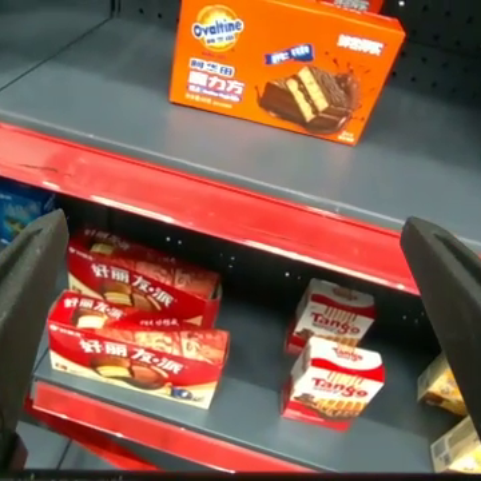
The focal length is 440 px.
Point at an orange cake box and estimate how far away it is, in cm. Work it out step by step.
Position in the image: (334, 385)
Edge pixels: (292, 375), (373, 396)
Size in the image = sqrt((373 - 292)**2 + (396 - 375)**2) = 84 px
Real size ~ 11.3 cm
Distance = focal length * real size / size in the image = 440 * 11.3 / 84 = 59.2 cm
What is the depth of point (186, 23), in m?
0.34
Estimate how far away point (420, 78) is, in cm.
49.1
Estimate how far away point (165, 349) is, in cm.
54.8
